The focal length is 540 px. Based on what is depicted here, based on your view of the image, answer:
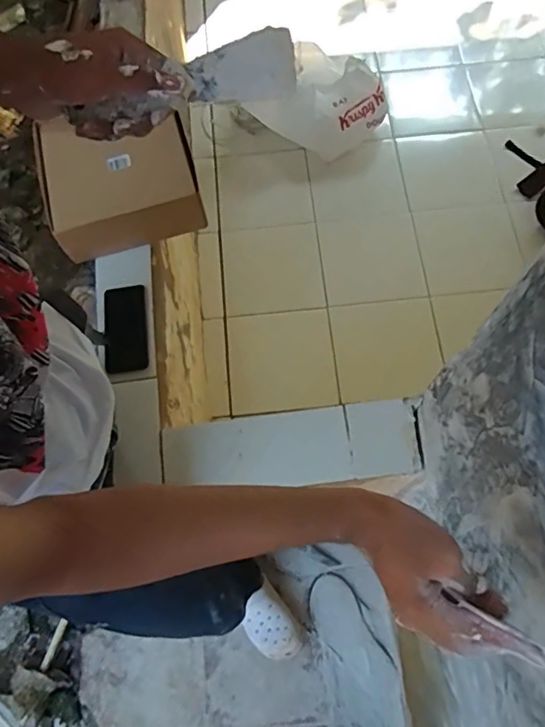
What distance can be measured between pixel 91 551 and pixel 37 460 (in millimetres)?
109

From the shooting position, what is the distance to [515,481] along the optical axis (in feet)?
1.757

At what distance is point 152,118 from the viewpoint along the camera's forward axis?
0.439 metres

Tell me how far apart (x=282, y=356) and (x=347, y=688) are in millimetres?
842

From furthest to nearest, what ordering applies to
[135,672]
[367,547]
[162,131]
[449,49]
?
[449,49] → [135,672] → [162,131] → [367,547]

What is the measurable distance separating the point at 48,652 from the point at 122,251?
1.090 m

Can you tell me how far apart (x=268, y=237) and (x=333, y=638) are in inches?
45.19

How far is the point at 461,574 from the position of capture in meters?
0.399

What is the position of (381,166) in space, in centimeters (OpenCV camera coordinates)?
(35.3, -64.0, 174.9)

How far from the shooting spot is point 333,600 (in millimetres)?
1314

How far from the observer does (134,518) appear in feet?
1.344

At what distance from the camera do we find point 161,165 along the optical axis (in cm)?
98.0

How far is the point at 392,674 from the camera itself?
123.4cm

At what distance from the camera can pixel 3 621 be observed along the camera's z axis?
57.58 inches

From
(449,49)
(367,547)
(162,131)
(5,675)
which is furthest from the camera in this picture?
(449,49)

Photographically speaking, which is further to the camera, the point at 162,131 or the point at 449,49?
the point at 449,49

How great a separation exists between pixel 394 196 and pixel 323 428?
1103mm

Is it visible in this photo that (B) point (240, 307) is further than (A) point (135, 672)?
Yes

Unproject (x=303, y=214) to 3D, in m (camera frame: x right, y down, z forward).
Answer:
(0.100, -0.474, 1.719)

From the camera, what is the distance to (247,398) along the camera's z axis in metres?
1.482

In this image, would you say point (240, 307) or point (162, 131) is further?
point (240, 307)

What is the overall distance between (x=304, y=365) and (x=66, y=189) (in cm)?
79.9

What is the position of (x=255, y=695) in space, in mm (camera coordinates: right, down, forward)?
(-41, 779, 1262)
